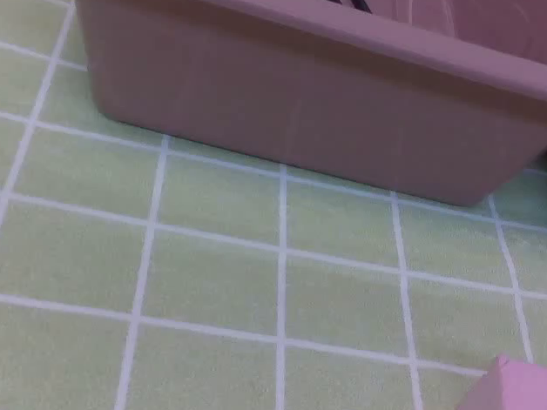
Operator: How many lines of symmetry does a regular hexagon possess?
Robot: A regular hexagon possesses six lines of symmetry.
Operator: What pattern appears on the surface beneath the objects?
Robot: A grid of pale lines
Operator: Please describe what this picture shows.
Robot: A brownish-pink plastic container rests on a green surface with a checked pattern, and part of a pink object is visible in the lower right corner.
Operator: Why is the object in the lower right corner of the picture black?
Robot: The object in the lower right corner is not black; it is pink.
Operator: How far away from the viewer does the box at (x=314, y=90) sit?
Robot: 27.5 cm.
